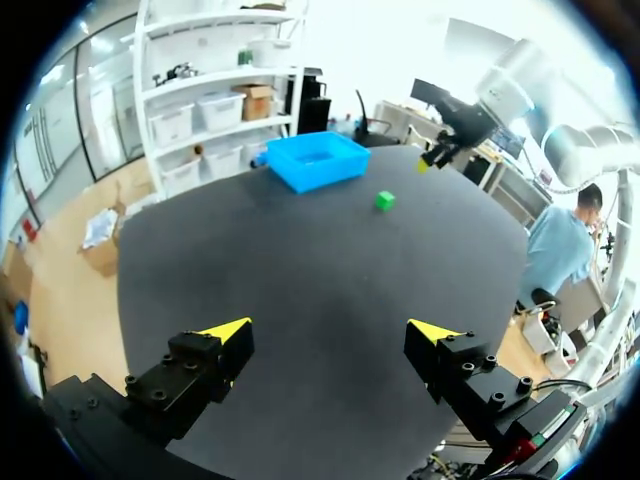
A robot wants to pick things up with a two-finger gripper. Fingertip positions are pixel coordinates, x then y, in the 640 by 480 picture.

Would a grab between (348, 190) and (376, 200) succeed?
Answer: No

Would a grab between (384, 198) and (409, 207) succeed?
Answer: No

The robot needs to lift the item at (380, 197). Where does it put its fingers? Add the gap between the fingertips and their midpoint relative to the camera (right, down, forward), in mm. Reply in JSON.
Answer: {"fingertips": [[369, 197], [397, 207]], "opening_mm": 71, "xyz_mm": [128, -99, 476]}

